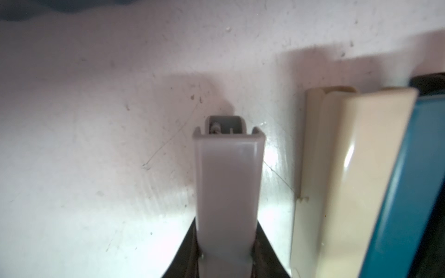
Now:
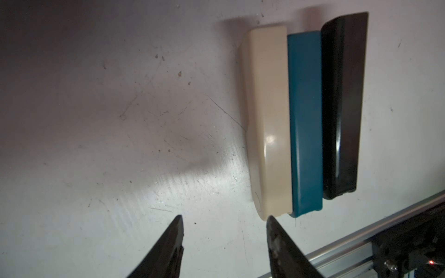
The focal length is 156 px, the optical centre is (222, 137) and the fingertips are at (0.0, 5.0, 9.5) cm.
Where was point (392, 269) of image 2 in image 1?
out of view
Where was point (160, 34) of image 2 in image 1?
[201, 68]
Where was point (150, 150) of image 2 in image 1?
[175, 204]
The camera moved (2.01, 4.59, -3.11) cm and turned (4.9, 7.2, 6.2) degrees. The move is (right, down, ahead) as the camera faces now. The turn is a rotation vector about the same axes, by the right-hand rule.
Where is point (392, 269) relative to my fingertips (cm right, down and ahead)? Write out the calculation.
In image 1: out of view, so can't triangulate
Depth by eye ≈ 19.2 cm
Right of the camera ≈ 21.1 cm
Down from the camera ≈ 15.4 cm
Offset = (right, down, depth) − fingertips = (21.1, 15.4, 19.2) − (0.0, 5.0, 9.5) = (21.1, 10.4, 9.7) cm
Is that point where the fingertips would close? no
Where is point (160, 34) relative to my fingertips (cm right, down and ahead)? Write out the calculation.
In image 1: (201, 68)
Lens distortion: small
With the camera's turn undone = (201, 68) rotated by (-4.9, -7.2, -6.2) degrees = (175, 85)
Shift in y = 85 − 34 = 51 px
Pixels from centre = 85 − 137 = -52 px
Depth = (focal length × move down − pixels from centre × move ahead) / shift = (156 × 4.59 − (-52) × (-3.11)) / 51 = (716.04 − 161.72) / 51 = 554.32 / 51 = 10.9 cm
Right of the camera ≈ -4.3 cm
Down from the camera ≈ -6.7 cm
Offset = (right, down, depth) − fingertips = (-4.3, -6.7, 10.9) − (0.0, 5.0, 9.5) = (-4.3, -11.7, 1.4) cm
Is that point where the fingertips would close? no
